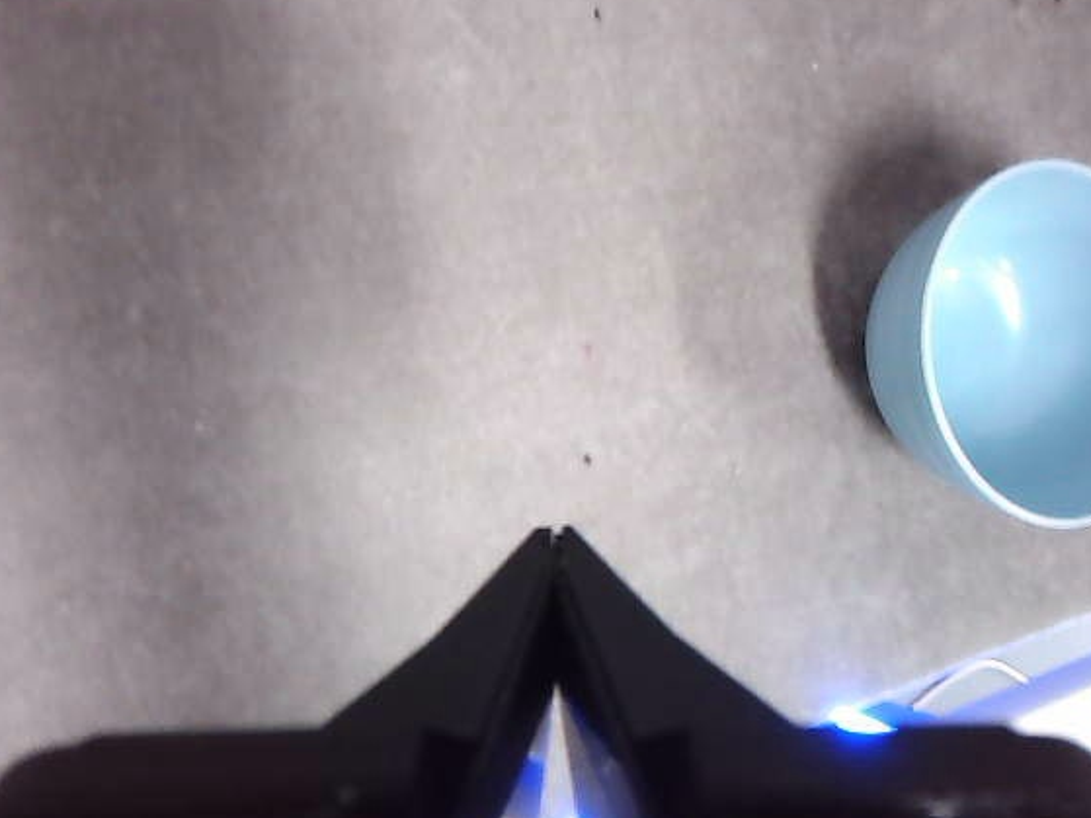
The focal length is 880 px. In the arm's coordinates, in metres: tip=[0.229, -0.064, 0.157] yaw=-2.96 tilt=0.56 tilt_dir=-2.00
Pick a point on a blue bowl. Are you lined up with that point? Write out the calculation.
Blue bowl: pixel (1013, 338)
Where the gripper would land: (387, 523)
Error right in the picture ~ 0.245 m
Error up in the picture ~ 0.065 m
Picture right, in the arm's axes = (cos(yaw), sin(yaw)) = (cos(-2.96), sin(-2.96)) = (-0.984, -0.181)
Picture up, in the arm's axes = (-sin(yaw), cos(yaw)) = (0.181, -0.984)
Move = error right * picture right + error up * picture up = 0.245 * (-0.984, -0.181) + 0.065 * (0.181, -0.984) = (-0.229, -0.108) m
Target = tip + move = (0.229, -0.064) + (-0.229, -0.108) = (0.000, -0.172) m
Length of the move = sqrt((-0.229)**2 + (-0.108)**2) = 0.253 m
Lined up (within 0.02 m)? 0.253 >= 0.02, so no
